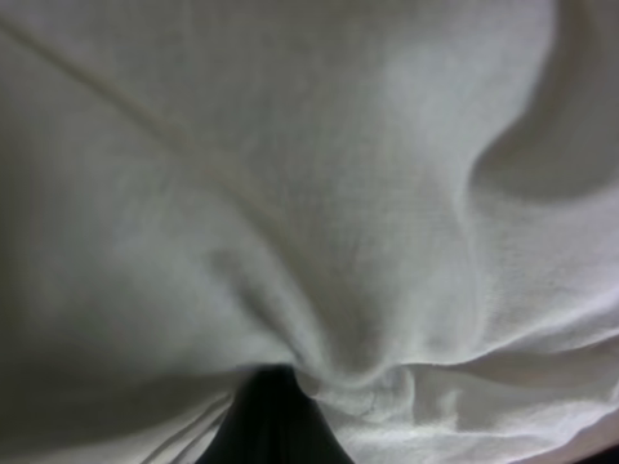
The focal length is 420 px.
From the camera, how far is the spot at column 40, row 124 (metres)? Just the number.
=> 0.066
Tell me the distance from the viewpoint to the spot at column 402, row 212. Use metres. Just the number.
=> 0.102
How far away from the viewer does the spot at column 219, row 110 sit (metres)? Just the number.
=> 0.076
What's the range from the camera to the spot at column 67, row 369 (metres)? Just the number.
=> 0.093
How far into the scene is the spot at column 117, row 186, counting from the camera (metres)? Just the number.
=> 0.075
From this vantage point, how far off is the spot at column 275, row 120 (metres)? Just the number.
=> 0.081
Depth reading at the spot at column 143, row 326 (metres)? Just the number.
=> 0.092
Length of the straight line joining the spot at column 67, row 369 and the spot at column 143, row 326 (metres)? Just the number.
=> 0.021
